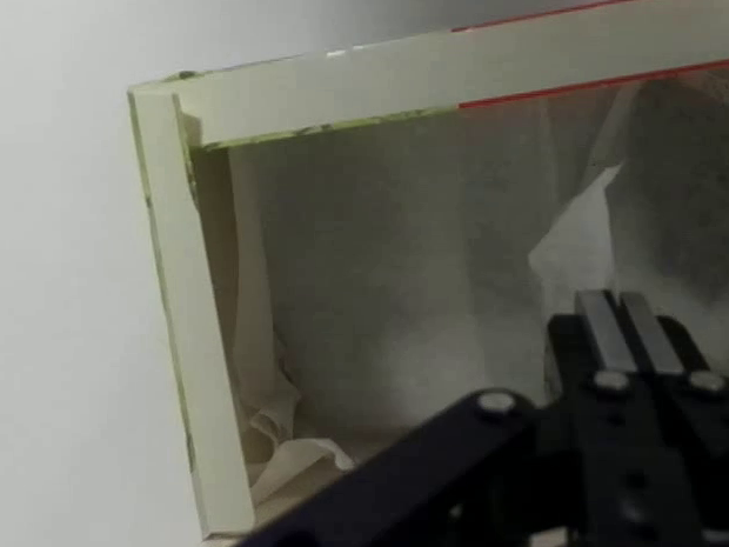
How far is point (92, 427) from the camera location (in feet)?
1.359

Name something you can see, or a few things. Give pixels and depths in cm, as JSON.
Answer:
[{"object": "tea bag", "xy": [708, 192], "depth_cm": 25.6}]

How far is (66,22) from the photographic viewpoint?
378 millimetres

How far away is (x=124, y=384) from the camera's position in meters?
0.404

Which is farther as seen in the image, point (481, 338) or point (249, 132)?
point (481, 338)

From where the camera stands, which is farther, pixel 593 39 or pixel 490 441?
pixel 593 39

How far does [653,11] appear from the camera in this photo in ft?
0.625

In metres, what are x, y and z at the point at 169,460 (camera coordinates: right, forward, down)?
(-0.087, 0.405, 0.084)

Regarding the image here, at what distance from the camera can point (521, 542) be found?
0.123 m

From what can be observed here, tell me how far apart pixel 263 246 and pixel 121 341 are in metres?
0.127

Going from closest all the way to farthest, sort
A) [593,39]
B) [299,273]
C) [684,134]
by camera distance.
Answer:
[593,39]
[684,134]
[299,273]

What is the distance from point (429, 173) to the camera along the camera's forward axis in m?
0.276

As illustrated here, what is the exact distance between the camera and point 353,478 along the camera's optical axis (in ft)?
0.353

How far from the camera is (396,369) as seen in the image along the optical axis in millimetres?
300

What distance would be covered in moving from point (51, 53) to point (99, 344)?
0.128 meters

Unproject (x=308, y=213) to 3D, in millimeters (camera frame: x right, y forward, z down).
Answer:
(-18, 296, -20)

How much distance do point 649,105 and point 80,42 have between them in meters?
0.244
